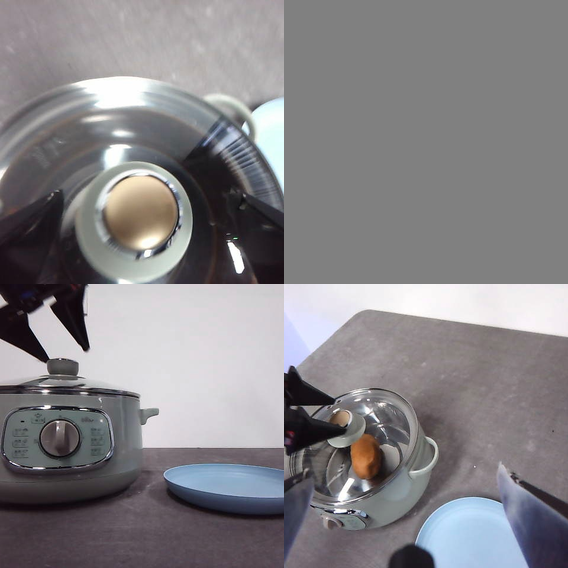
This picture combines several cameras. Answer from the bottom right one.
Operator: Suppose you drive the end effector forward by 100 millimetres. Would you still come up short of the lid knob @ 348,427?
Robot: yep
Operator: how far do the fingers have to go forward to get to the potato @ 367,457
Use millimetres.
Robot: 312 millimetres
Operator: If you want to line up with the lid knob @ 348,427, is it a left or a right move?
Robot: left
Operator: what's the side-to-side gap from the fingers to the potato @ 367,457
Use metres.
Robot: left: 0.071 metres
